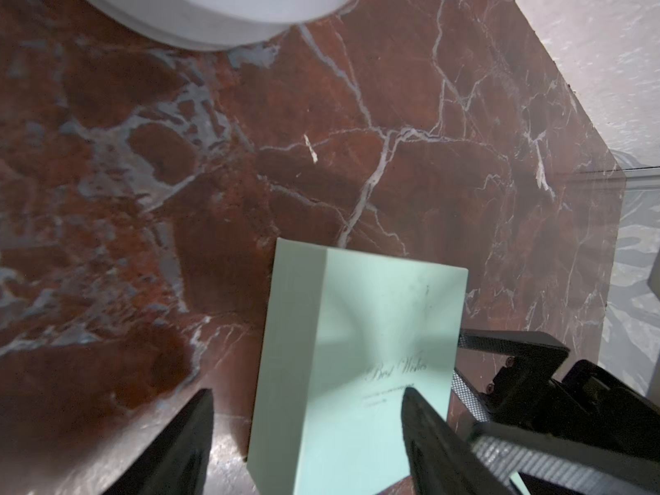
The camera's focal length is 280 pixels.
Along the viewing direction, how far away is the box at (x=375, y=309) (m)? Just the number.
0.104
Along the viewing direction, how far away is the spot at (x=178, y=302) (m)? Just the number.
0.094
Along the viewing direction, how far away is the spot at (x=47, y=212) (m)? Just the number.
0.071
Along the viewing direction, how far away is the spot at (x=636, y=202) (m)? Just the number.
0.611
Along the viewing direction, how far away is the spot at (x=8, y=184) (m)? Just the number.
0.065
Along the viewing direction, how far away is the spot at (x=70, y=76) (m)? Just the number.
0.071
